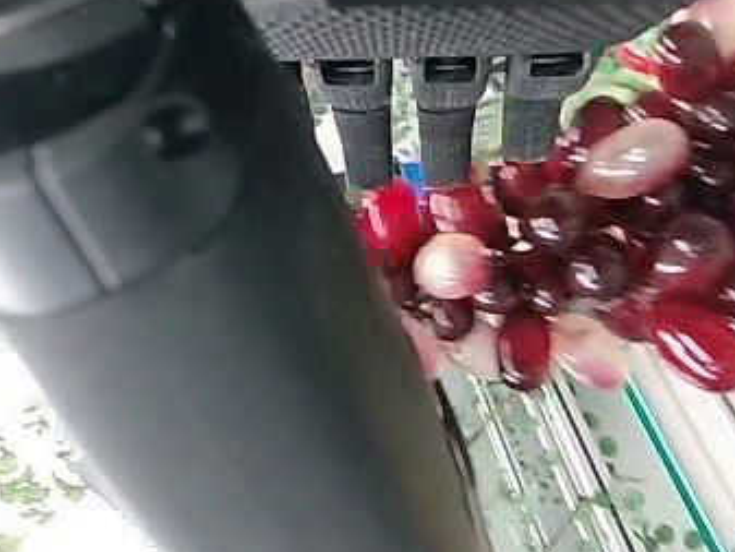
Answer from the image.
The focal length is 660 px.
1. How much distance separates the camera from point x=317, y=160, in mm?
Point x=317, y=160 sits about 66 millimetres away.
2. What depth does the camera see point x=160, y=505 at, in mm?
Approximately 66 millimetres.
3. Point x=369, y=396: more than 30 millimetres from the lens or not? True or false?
true
